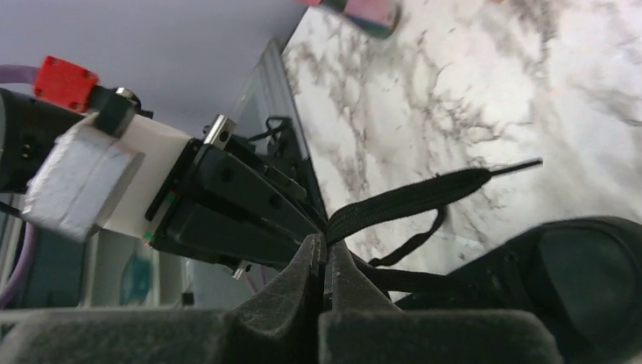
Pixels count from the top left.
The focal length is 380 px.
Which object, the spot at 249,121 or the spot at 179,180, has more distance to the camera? the spot at 249,121
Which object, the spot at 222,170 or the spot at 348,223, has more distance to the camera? the spot at 222,170
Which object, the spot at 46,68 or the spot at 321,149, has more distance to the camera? the spot at 321,149
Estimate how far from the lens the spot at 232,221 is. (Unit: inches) 8.1 inches
